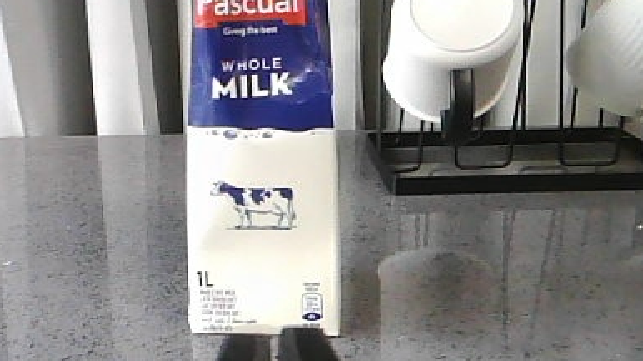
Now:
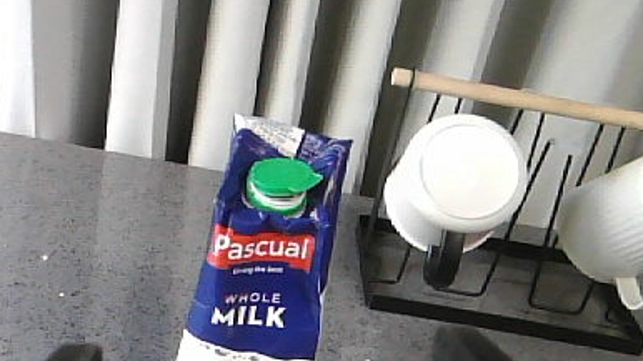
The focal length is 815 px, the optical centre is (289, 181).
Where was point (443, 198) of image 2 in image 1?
[441, 35]
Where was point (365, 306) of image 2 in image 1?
[391, 194]
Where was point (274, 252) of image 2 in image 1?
[263, 8]
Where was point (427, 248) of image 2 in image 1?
[438, 118]
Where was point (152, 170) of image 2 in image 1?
[148, 141]
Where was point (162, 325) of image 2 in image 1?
[179, 232]
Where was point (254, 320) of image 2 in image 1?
[258, 91]
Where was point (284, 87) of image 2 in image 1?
hidden
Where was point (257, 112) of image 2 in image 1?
hidden
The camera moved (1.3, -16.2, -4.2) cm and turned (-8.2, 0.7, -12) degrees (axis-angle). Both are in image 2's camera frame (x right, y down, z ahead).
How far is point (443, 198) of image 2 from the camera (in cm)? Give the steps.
In image 1: (441, 35)
Lens distortion: small
Without the rotation = (441, 35) rotated by (8.2, -0.7, 12) degrees = (476, -52)
Shift in y = -52 - 198 = -250 px
Pixels from centre = -52 - 181 = -233 px
Depth = (focal length * move down - pixels from centre * move ahead) / shift = (815 * (-16.2) - (-233) * (-4.2)) / (-250) = (-13203 - 978.6) / (-250) = -14181.6 / (-250) = 56.7 cm
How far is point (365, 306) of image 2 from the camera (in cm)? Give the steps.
In image 1: (391, 194)
Lens distortion: small
Without the rotation = (391, 194) rotated by (8.2, -0.7, 12) degrees = (389, 98)
Shift in y = 98 - 306 = -208 px
Pixels from centre = 98 - 181 = -83 px
Depth = (focal length * move down - pixels from centre * move ahead) / shift = (815 * (-16.2) - (-83) * (-4.2)) / (-208) = (-13203 - 348.6) / (-208) = -13551.6 / (-208) = 65.2 cm
